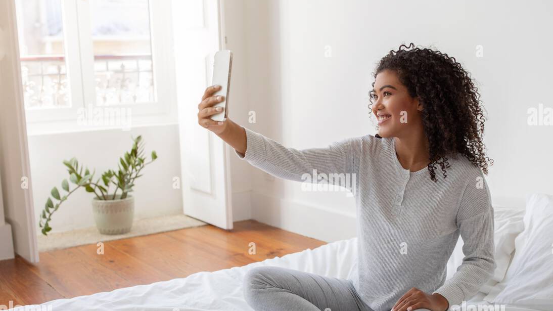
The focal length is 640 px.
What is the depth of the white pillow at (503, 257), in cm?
222.5
